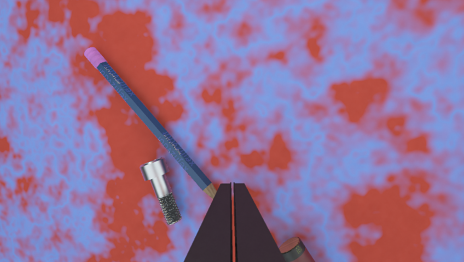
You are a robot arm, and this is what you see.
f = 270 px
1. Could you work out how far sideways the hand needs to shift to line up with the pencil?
left 48 mm
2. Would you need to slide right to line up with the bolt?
no
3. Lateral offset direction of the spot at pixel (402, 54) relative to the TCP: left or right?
right
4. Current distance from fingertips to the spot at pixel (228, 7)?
102 mm
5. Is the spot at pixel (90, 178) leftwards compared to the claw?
yes
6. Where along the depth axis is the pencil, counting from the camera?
161 mm
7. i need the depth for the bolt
159 mm
